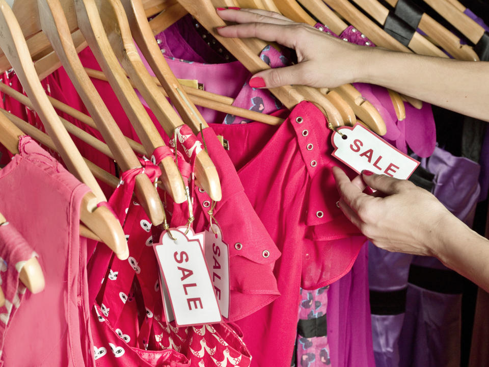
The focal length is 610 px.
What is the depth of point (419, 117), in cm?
70.1
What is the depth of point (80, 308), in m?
0.495
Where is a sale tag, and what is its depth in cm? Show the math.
Pixel: (186, 279)
Edge pixels: (169, 229), (201, 324)
Apparent span = sqrt((201 - 169)**2 + (324 - 229)**2) = 100 px
True span ~ 9.0 cm
Depth = focal length * true span / apparent span = 610 * 9.0 / 100 = 54.9 cm
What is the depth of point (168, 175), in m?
0.505
